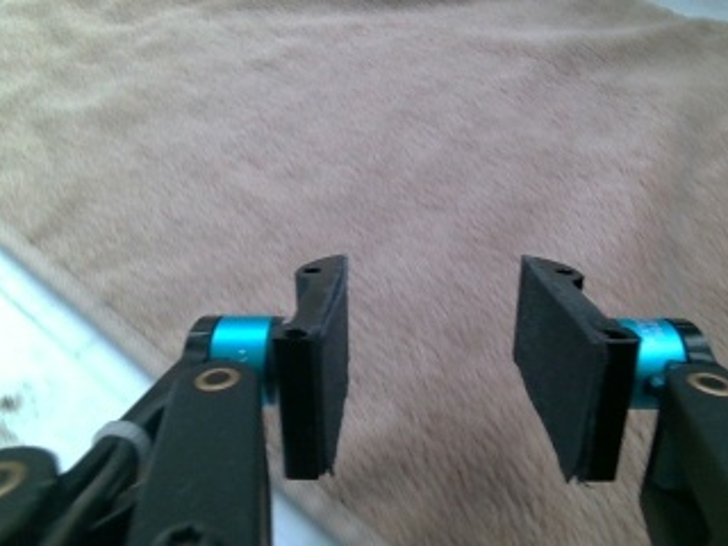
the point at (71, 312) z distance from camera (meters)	0.169
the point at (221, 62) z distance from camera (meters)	0.266
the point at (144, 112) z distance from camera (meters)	0.238
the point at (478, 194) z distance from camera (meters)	0.206
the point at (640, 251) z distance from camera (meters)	0.187
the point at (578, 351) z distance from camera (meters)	0.076
